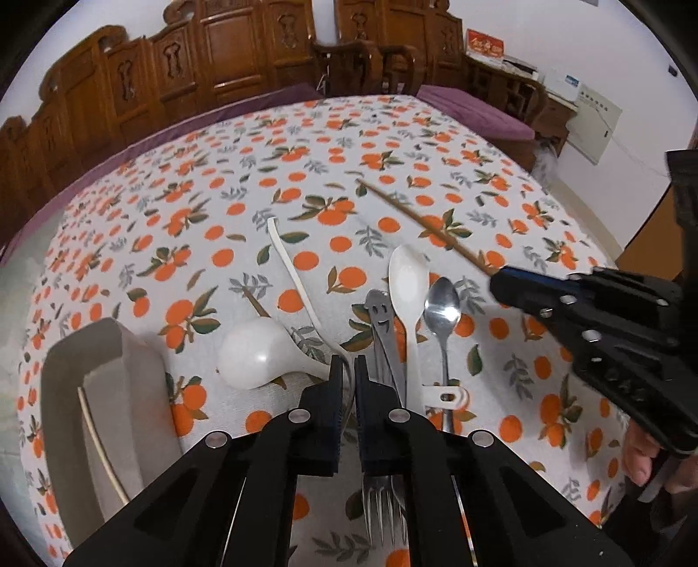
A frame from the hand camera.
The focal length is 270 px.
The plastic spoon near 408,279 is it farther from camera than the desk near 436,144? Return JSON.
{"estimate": false}
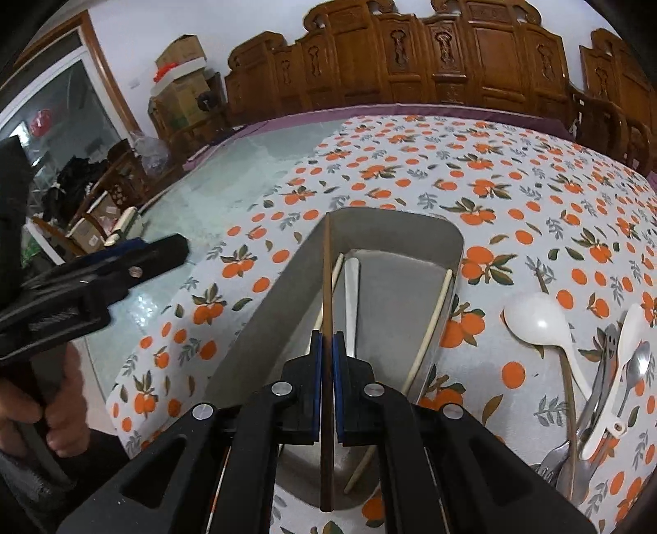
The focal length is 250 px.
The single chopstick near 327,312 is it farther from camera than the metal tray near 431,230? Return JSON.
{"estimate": false}
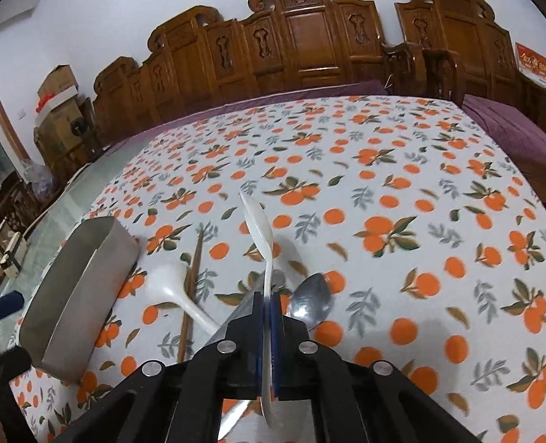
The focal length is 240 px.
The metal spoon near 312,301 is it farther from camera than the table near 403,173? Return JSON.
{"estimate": false}
